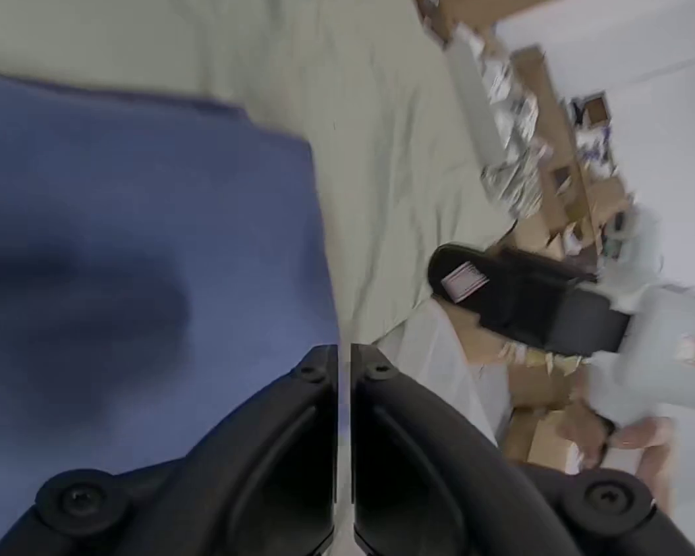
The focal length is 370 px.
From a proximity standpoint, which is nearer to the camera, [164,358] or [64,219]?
[64,219]

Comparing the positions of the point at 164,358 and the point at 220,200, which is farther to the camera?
the point at 220,200

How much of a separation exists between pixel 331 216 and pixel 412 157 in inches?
7.61

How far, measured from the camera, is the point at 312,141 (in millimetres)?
272

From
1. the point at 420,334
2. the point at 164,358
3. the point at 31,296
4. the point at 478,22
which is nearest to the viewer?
the point at 31,296

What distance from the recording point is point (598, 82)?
199.2 centimetres

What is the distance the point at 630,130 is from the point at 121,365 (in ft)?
10.187

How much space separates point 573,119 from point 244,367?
2.660 metres

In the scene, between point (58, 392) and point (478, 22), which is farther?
point (478, 22)

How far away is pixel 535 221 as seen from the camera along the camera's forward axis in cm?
128.8

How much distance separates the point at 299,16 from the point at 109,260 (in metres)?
0.265

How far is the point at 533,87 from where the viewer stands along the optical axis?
1.390m

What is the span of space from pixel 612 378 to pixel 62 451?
0.917 feet

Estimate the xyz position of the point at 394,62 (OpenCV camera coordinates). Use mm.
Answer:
(63, -278, 429)

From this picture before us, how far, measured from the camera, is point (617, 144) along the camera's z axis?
85.57 inches

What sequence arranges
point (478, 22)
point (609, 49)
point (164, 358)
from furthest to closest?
point (609, 49), point (478, 22), point (164, 358)

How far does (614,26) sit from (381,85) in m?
2.710

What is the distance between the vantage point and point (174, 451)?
0.533 feet

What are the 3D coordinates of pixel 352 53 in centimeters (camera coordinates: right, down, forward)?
(0.5, -23.2, 34.1)

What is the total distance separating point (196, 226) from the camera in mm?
179

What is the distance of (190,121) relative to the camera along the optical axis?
0.175 meters

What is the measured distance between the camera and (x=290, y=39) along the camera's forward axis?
0.258 metres

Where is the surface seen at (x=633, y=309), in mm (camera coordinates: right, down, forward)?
(158, 27, 171)
